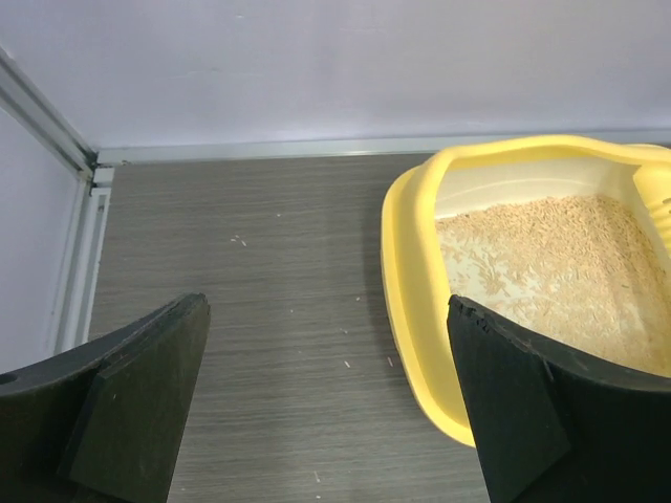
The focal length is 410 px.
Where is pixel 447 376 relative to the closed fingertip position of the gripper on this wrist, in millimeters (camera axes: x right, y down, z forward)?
(89, 76, 167)

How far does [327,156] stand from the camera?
0.532 metres

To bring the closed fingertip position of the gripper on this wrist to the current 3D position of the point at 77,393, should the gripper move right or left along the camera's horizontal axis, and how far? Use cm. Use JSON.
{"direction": "left", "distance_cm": 4.3}

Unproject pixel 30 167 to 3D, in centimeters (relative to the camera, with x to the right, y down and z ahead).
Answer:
(-34.6, -9.8, 46.1)

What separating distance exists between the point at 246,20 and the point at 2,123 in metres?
0.278

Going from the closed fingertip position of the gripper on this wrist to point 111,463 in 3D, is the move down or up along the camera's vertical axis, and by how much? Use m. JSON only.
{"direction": "down", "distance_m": 0.025}

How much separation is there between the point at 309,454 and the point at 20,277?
35.9 centimetres

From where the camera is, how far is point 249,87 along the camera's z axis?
46.6 centimetres

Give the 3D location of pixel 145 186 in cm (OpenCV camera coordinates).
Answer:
(-23.9, -8.5, 51.2)

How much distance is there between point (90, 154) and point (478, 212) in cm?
50.9

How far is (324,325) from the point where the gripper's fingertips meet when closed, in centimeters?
30.9

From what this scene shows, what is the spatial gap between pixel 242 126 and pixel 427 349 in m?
0.362

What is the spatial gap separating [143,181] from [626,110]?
63.3 centimetres

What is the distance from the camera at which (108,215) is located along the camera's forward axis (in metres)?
0.496

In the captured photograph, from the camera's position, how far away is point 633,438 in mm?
59

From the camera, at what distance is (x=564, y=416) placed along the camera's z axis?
0.248ft

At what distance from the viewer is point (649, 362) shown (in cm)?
44.0

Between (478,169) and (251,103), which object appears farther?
(251,103)

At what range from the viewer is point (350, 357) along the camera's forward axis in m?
0.440

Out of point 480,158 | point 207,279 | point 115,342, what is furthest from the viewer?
point 207,279

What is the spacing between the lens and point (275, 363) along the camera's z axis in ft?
1.431

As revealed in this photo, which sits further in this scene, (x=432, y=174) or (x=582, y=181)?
(x=582, y=181)

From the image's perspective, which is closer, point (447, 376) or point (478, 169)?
point (447, 376)

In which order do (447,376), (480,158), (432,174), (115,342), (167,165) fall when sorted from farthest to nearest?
(167,165)
(480,158)
(432,174)
(447,376)
(115,342)

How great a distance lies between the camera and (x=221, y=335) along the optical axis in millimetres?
446

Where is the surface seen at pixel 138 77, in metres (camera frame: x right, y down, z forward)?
(-0.214, -0.191, 0.441)

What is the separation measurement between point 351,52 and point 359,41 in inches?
0.63
